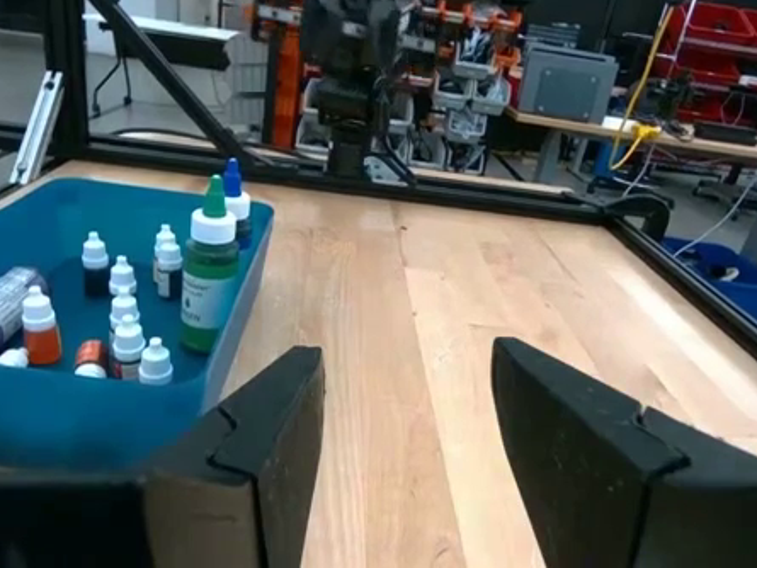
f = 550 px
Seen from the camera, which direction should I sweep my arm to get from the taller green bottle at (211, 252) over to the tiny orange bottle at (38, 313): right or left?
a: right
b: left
b
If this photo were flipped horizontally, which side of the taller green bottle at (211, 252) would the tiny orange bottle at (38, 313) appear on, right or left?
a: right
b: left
a
